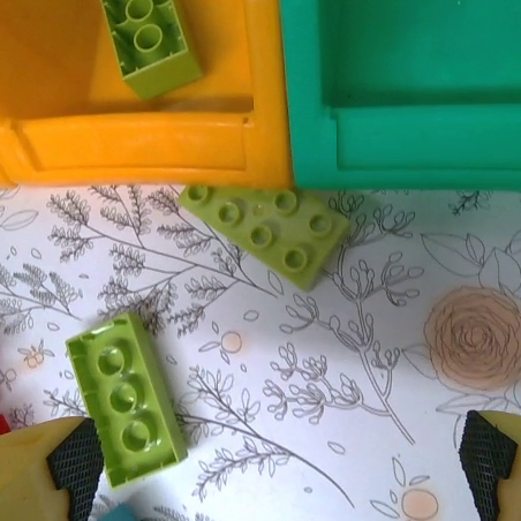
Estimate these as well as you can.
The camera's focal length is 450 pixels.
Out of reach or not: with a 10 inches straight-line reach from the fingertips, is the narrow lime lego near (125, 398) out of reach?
no

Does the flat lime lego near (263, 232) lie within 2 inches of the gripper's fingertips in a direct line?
no

